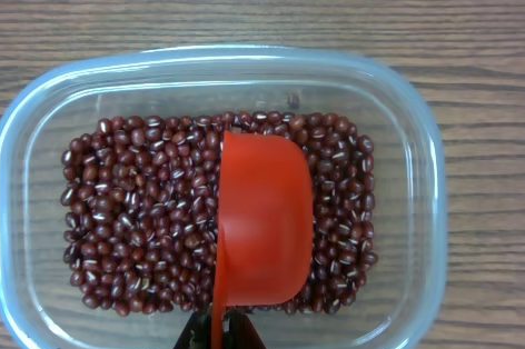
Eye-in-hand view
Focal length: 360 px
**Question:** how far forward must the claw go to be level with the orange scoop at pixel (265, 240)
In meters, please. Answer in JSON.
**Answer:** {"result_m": 0.017}

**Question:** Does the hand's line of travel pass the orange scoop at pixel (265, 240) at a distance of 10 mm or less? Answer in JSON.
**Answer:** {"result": false}

